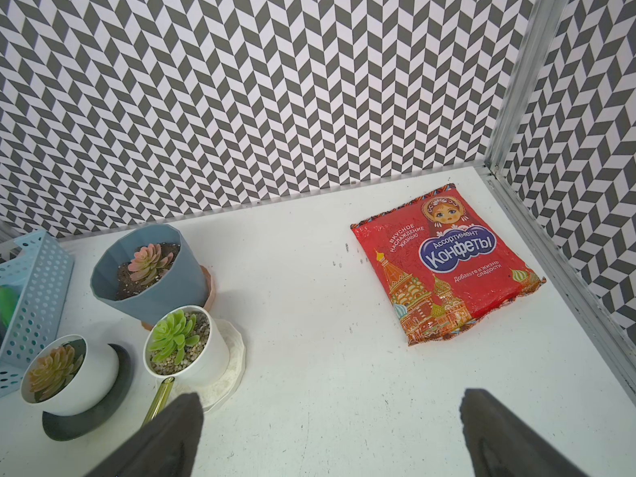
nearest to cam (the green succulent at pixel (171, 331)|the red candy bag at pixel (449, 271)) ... the green succulent
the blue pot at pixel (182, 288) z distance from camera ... 42.7cm
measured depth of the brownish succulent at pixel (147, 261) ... 41.7cm
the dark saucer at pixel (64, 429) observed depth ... 39.6cm
